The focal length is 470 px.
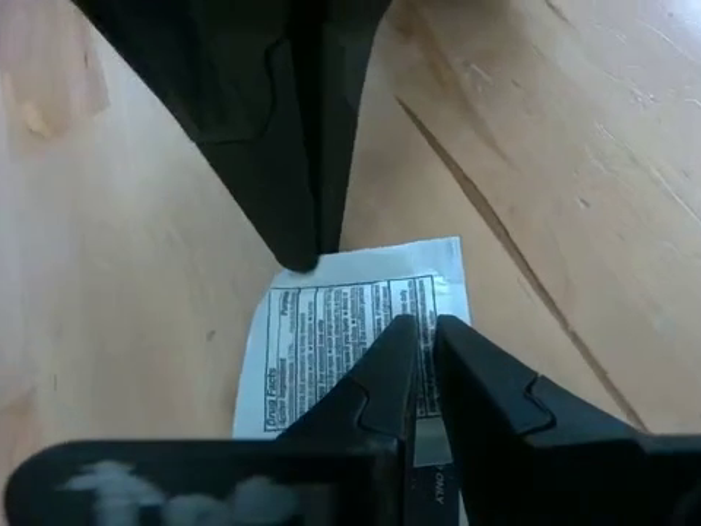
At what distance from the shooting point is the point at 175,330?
0.134 meters

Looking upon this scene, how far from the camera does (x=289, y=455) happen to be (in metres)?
0.035

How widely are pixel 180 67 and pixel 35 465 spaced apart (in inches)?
2.89

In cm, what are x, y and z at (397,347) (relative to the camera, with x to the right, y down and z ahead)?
(0.9, 1.5, 8.7)

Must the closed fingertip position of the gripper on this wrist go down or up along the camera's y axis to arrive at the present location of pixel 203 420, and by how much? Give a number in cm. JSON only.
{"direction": "down", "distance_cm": 2.0}

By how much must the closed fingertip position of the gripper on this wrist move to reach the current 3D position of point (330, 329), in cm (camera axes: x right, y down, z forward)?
(-2.4, -0.2, 0.9)

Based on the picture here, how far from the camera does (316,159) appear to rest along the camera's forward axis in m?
0.104

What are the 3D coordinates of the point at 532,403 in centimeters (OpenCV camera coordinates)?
(2.5, 2.0, 6.4)

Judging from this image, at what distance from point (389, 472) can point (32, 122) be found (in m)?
0.206

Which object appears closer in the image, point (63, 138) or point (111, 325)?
point (111, 325)

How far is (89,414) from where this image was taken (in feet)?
0.431

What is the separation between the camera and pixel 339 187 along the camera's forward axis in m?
0.111

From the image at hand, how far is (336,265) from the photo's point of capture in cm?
12.4

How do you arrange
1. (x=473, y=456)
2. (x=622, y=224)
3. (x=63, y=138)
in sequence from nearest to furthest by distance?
(x=473, y=456)
(x=622, y=224)
(x=63, y=138)

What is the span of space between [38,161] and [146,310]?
8.5 centimetres

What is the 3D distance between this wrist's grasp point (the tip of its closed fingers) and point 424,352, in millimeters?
4

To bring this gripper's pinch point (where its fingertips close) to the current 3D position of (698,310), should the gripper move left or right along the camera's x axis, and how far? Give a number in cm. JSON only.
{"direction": "right", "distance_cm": 5.5}

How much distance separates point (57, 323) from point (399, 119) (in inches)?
4.62

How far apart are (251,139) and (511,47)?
90 mm

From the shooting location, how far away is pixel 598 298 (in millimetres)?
103

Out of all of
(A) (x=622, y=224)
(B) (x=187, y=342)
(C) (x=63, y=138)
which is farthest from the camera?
(C) (x=63, y=138)

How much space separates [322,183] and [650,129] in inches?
3.32

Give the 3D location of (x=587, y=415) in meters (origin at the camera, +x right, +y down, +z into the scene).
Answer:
(0.032, 0.020, 0.061)

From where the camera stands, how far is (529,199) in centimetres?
11.7

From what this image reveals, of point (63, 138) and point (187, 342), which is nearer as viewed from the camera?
point (187, 342)

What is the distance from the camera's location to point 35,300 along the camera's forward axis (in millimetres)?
154

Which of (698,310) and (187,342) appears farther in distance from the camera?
(187,342)
